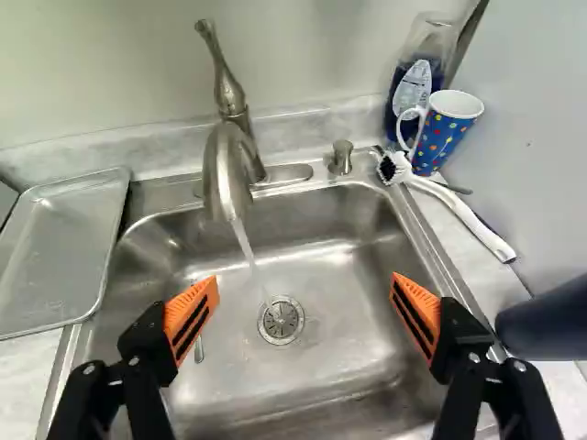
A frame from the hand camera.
Picture this frame reflected across its horizontal center line. On which side of the drain, left or right, does the patterned mug land?
Right.
If I tell a helper to swap the drain with the patterned mug, in which direction would they carry the patterned mug across the image, left or right?
Left.
